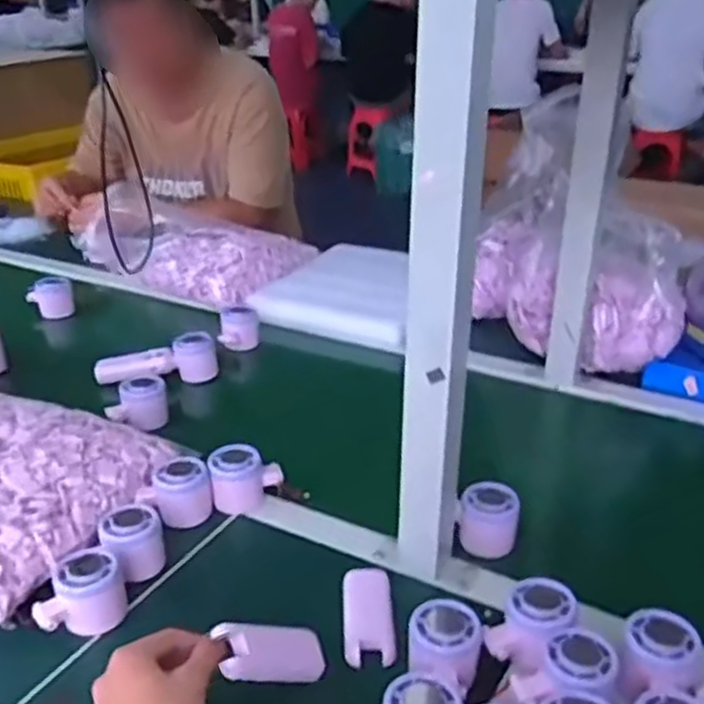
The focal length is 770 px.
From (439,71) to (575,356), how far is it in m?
0.612

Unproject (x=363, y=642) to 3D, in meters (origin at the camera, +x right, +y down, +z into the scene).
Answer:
(0.010, 0.245, 0.628)

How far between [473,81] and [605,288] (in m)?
0.579

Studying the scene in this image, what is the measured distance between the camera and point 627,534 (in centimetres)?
109.7

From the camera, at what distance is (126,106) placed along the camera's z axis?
189.0 cm

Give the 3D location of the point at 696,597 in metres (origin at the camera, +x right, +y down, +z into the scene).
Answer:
(0.484, 0.345, 1.053)

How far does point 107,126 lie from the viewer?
1.921m

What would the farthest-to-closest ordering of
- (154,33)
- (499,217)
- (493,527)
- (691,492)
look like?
(154,33), (499,217), (691,492), (493,527)

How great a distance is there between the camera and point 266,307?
1305mm

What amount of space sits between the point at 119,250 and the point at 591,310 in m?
0.896

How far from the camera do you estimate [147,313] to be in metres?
1.481

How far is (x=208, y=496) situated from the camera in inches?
31.15

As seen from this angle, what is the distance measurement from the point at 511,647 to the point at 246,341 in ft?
2.273

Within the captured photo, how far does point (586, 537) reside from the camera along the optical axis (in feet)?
3.679

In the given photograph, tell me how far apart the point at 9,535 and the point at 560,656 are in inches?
19.17

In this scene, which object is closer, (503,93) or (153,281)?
(503,93)

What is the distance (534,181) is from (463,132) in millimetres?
701

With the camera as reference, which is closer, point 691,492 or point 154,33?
point 691,492

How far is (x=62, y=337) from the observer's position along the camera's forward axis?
4.466 feet

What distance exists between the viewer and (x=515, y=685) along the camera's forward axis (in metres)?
0.551

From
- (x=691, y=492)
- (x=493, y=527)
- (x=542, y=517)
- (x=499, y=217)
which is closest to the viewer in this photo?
(x=493, y=527)

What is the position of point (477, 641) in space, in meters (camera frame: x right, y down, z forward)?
(0.098, 0.226, 0.583)

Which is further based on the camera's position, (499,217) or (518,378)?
(499,217)
